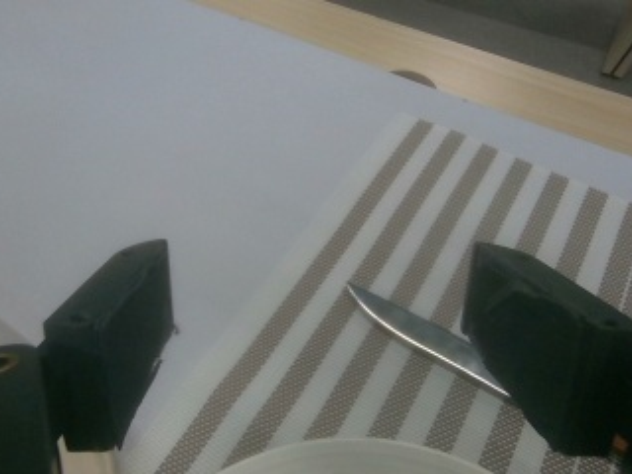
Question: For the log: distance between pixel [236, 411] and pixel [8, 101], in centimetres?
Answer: 29.4 cm

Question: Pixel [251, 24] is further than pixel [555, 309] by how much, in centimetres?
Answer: 30.9 cm

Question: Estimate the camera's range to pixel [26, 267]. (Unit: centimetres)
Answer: 23.3 cm

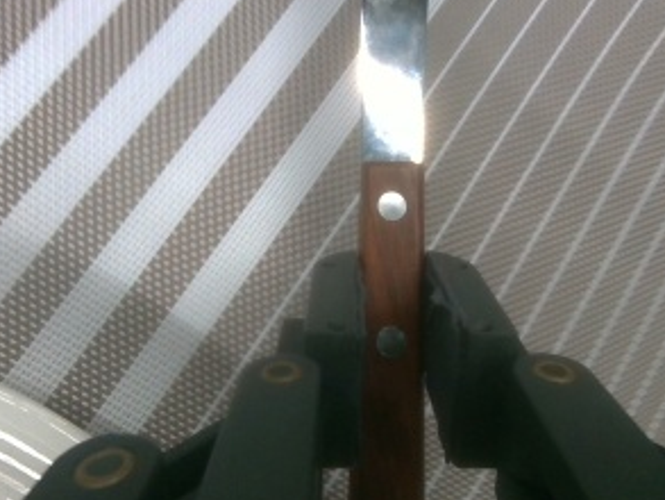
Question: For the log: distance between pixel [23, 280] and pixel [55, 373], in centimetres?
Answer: 2.5 cm

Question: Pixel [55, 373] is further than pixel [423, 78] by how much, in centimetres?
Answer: 3.5 cm

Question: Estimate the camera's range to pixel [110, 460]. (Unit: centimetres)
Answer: 5.7 cm

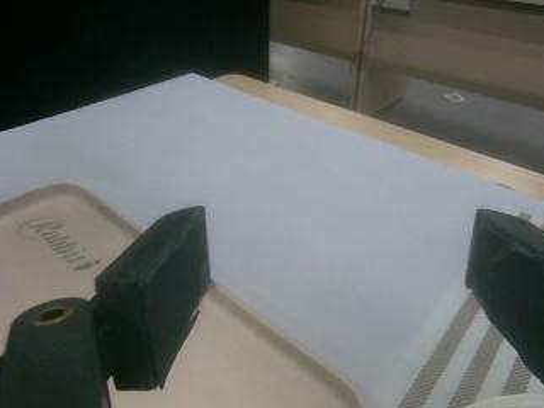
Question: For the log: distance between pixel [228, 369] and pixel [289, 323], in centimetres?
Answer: 5.4 cm

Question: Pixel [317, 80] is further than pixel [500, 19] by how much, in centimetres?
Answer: 119.8 cm

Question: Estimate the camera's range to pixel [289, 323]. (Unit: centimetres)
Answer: 27.0 cm

